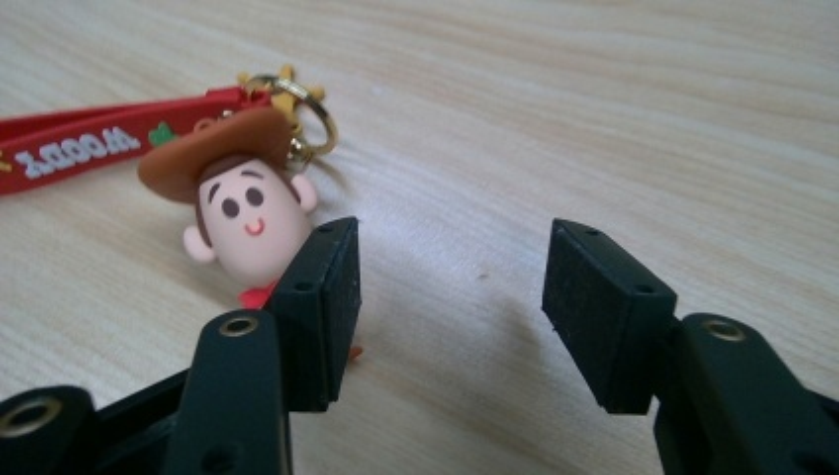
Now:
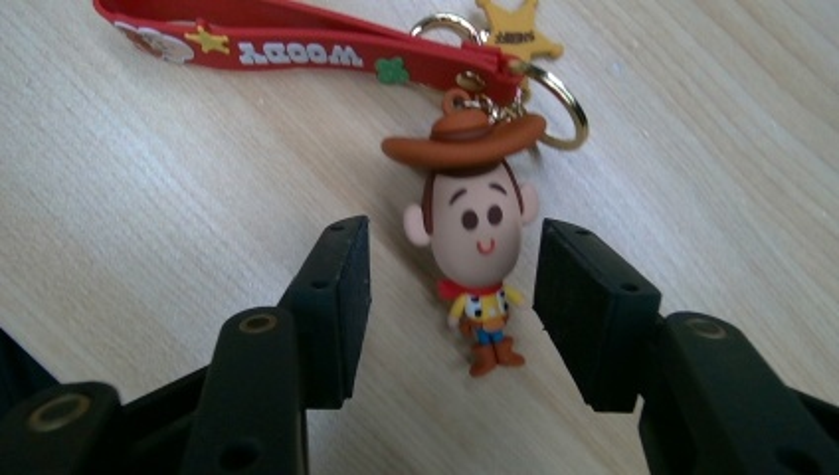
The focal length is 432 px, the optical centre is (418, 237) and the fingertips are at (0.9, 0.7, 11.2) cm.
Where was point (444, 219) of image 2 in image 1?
[210, 219]
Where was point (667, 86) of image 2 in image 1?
[425, 87]
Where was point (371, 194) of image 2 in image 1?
[173, 250]
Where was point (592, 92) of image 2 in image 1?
[362, 112]
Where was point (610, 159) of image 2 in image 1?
[394, 149]
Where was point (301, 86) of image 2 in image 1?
[99, 186]
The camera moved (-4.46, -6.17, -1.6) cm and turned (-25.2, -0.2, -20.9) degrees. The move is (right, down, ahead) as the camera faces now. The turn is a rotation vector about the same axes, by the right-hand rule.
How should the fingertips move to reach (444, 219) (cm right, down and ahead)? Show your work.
Match in image 1: (210, 219)
Lens distortion: small
With the camera's turn undone = (210, 219) rotated by (25.2, 0.2, 20.9) degrees = (238, -76)
Disparity in y = -76 − 219 = -295 px
Pixels from centre = -76 − 237 = -313 px
Depth = (focal length × move down − pixels from centre × move ahead) / disparity = (432 × (-6.17) − (-313) × (-1.6)) / (-295) = (-2665.44 − 500.8) / (-295) = -3166.24 / (-295) = 10.7 cm
Right of the camera = (x − centre x) × depth / focal length = (444 − 418) × 10.7 / 432 = 0.6 cm
Down from the camera = (y − centre y) × depth / focal length = (219 − 237) × 10.7 / 432 = -0.4 cm
Offset = (right, down, depth) − fingertips = (0.6, -0.4, 10.7) − (0.9, 0.7, 11.2) = (-0.3, -1.1, -0.5) cm
Is that point where the fingertips would close? maybe
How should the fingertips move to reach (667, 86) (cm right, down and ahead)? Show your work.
Match in image 1: (425, 87)
Lens distortion: small
With the camera's turn undone = (425, 87) rotated by (25.2, 0.2, 20.9) degrees = (540, -161)
Disparity in y = -161 − 86 = -247 px
Pixels from centre = -161 − 237 = -398 px
Depth = (focal length × move down − pixels from centre × move ahead) / disparity = (432 × (-6.17) − (-398) × (-1.6)) / (-247) = (-2665.44 − 636.8) / (-247) = -3302.24 / (-247) = 13.4 cm
Right of the camera = (x − centre x) × depth / focal length = (667 − 418) × 13.4 / 432 = 7.7 cm
Down from the camera = (y − centre y) × depth / focal length = (86 − 237) × 13.4 / 432 = -4.7 cm
Offset = (right, down, depth) − fingertips = (7.7, -4.7, 13.4) − (0.9, 0.7, 11.2) = (6.8, -5.4, 2.2) cm
Is that point where the fingertips would close? no
